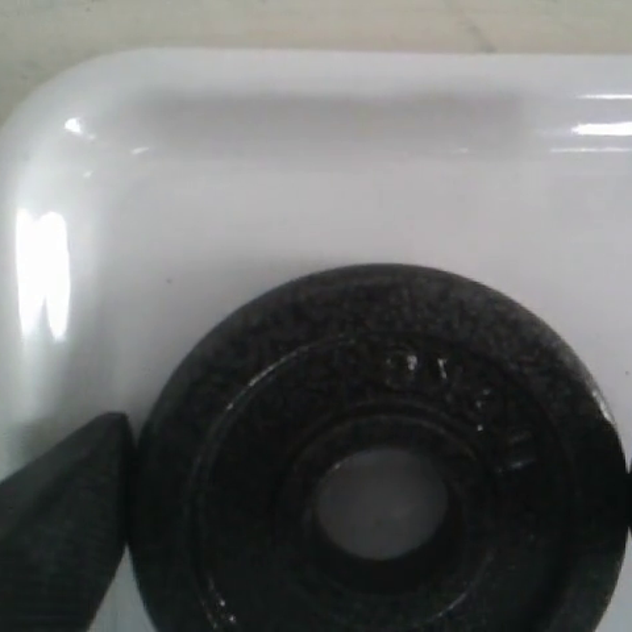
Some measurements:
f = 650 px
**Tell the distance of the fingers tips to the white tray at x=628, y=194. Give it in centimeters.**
Approx. 6.9cm.

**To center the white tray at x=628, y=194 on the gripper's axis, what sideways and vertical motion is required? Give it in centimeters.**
Right: 4.7cm, up: 4.5cm.

